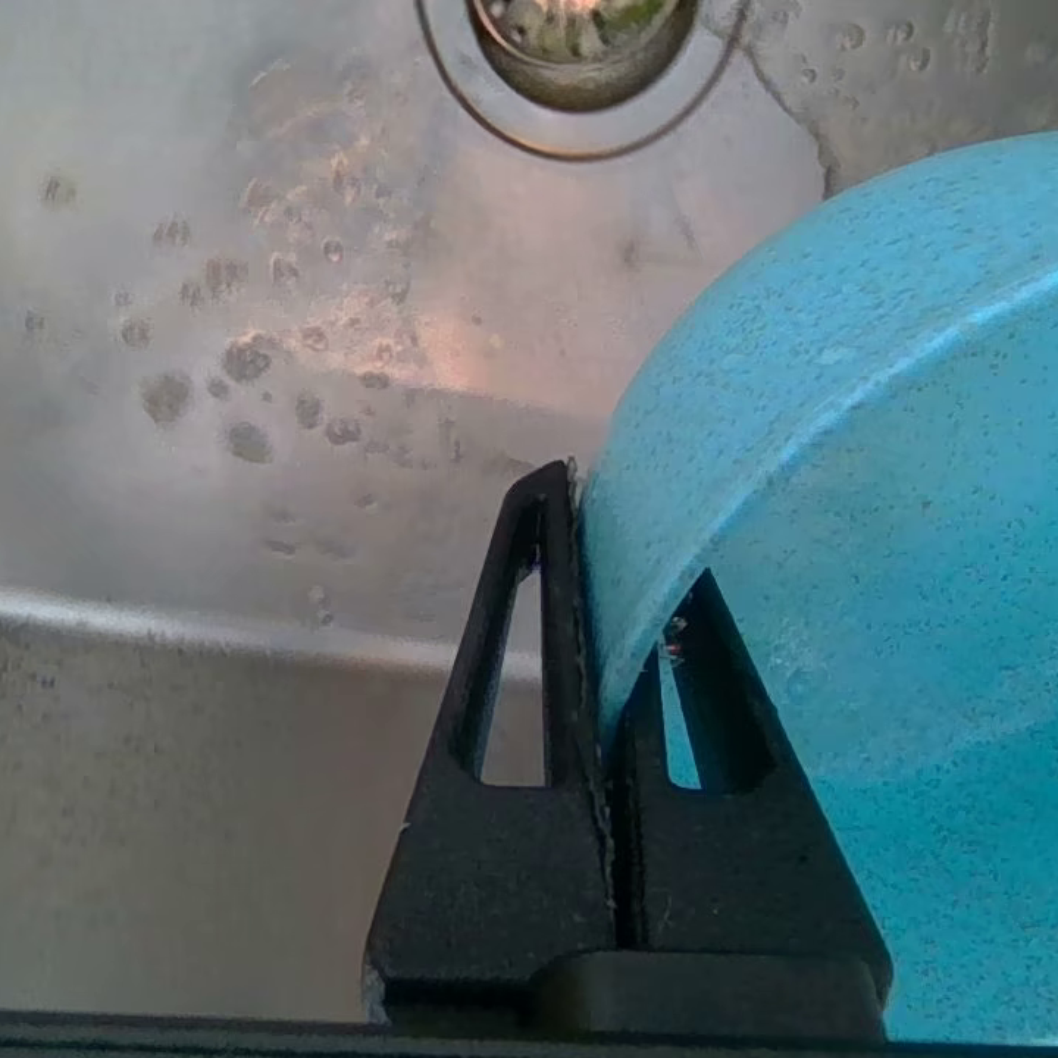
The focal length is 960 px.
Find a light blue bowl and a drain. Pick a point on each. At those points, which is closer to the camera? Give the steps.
Light blue bowl: at (1016, 438), depth: about 14.0 cm
Drain: at (578, 75), depth: about 36.3 cm
Compare the depths: 14.0 < 36.3
Closer to the camera: light blue bowl
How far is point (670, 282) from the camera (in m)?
0.40
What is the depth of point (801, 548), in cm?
15.0
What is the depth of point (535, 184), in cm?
37.7
